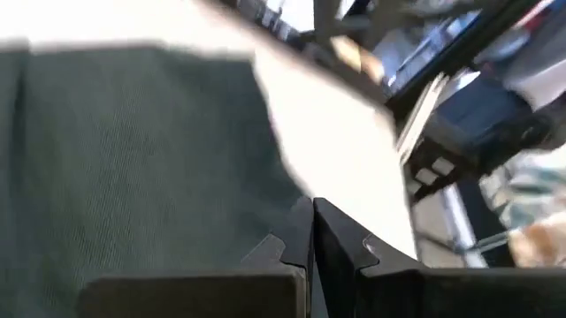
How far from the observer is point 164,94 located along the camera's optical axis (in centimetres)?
28.8

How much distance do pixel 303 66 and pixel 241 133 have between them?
21.6 centimetres

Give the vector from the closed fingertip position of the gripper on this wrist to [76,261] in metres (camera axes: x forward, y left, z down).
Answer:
(0.067, 0.141, 0.044)

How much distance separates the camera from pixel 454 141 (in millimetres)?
588

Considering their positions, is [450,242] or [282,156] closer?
[282,156]

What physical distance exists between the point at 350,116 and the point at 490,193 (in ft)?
7.077

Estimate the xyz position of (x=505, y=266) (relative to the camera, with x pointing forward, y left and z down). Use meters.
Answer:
(1.840, -1.429, 0.681)

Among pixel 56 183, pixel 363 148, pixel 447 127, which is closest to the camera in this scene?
pixel 56 183

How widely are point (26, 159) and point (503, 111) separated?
2806 mm

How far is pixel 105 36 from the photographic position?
29.0 centimetres

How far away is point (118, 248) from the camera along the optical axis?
0.193m

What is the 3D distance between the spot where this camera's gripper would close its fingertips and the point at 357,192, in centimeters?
27.1

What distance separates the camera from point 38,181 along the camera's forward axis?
190mm

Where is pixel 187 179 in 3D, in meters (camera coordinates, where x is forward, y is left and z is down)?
(0.250, 0.085, 0.016)

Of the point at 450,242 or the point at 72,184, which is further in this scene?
the point at 450,242

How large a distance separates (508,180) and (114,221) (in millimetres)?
2470

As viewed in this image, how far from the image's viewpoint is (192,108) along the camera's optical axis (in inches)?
11.71

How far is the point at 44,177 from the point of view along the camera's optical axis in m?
0.193

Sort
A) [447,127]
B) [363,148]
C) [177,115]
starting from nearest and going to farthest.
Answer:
[177,115] → [363,148] → [447,127]

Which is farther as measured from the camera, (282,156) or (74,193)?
(282,156)

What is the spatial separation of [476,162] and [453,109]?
235.8cm

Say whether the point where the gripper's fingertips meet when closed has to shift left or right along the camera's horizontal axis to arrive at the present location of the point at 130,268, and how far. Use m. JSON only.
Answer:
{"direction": "left", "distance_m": 0.114}

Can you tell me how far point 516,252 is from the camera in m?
1.763

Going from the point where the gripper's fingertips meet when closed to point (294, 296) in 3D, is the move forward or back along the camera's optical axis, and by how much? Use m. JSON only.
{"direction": "back", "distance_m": 0.074}

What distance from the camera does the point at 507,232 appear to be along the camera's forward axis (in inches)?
73.96

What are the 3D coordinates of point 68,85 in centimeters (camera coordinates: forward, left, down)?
(23.8, 18.3, -6.4)

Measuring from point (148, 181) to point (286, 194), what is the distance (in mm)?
132
